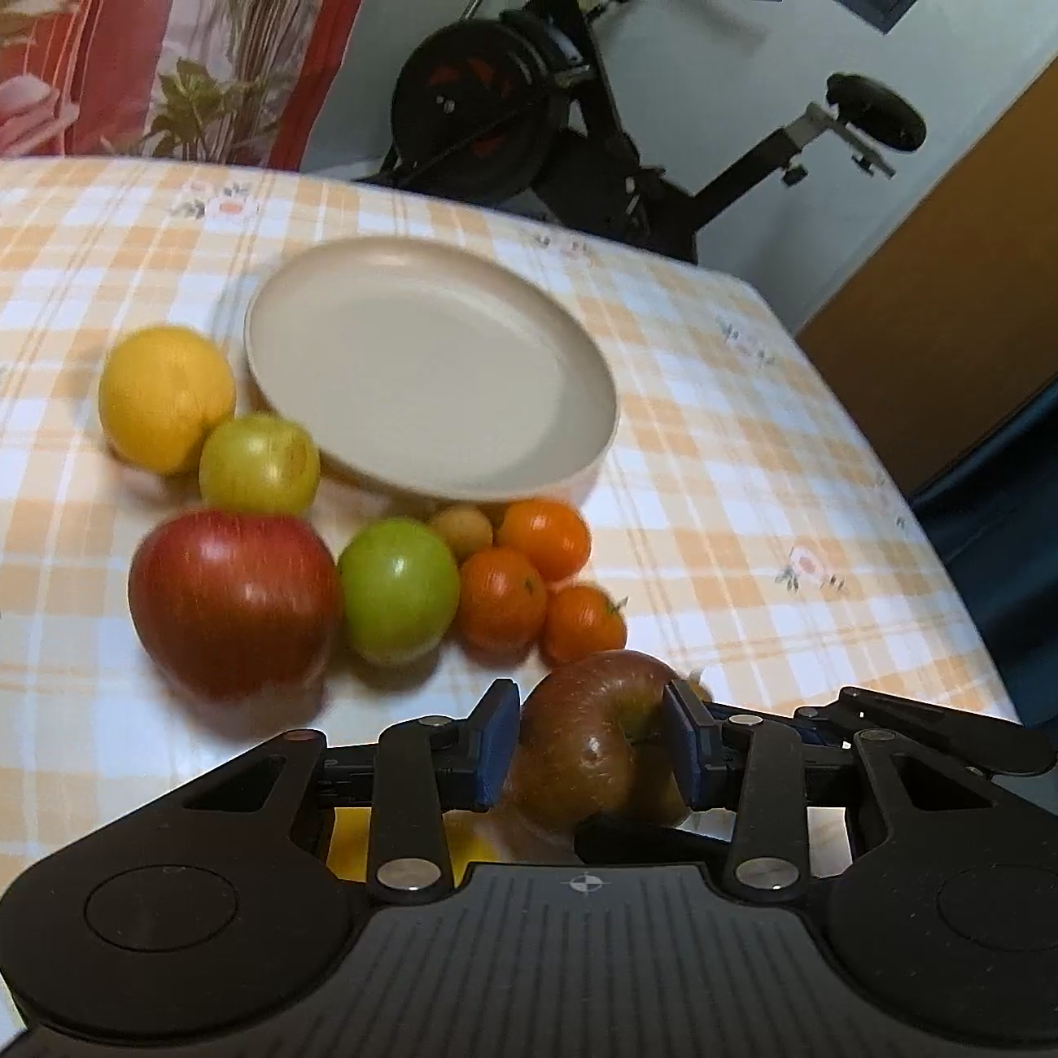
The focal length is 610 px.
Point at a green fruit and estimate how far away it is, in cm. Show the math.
Pixel: (400, 589)
Opposite edges: (392, 517), (409, 663)
Apparent span = sqrt((409 - 392)**2 + (663 - 517)**2) = 147 px
Real span ~ 4.9 cm
Distance from the camera = focal length * real span / apparent span = 610 * 4.9 / 147 = 20.3 cm
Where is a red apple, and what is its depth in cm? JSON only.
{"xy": [234, 602], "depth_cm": 14.3}
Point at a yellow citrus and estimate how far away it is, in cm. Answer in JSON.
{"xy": [163, 399], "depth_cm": 17.0}
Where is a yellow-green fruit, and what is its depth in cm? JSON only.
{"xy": [257, 464], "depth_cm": 18.2}
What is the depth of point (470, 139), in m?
1.111
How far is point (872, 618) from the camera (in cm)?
37.8
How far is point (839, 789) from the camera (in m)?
0.095
